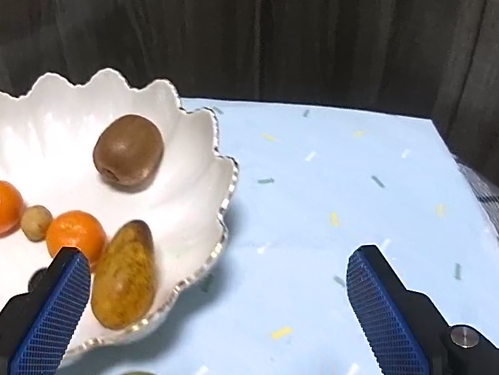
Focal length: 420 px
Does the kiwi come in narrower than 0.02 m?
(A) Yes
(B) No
(B) No
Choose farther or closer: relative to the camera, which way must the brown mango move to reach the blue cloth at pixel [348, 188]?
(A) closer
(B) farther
(B) farther
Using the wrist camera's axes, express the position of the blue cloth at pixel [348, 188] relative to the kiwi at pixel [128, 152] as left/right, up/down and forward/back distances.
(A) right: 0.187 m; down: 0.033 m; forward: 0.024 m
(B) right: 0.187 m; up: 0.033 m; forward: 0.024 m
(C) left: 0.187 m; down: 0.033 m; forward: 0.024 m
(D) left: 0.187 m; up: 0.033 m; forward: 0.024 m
(A) right: 0.187 m; down: 0.033 m; forward: 0.024 m
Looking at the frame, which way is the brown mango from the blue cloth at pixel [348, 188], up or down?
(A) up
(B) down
(B) down
